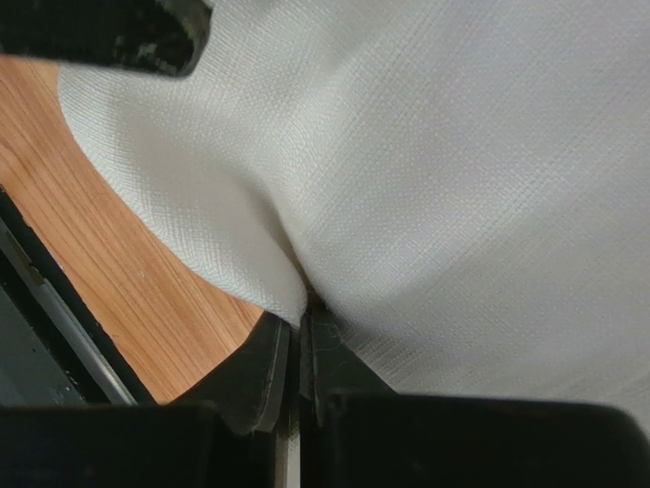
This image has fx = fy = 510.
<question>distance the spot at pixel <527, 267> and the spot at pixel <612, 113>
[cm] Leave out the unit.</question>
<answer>3.5</answer>
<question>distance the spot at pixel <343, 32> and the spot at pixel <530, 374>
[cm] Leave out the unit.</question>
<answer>9.1</answer>
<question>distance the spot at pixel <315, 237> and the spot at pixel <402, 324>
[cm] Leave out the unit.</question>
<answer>3.1</answer>
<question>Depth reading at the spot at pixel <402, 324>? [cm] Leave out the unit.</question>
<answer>13.0</answer>
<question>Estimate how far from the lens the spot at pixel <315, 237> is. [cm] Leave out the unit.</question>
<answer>12.7</answer>
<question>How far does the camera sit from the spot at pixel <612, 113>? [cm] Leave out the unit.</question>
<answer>10.2</answer>
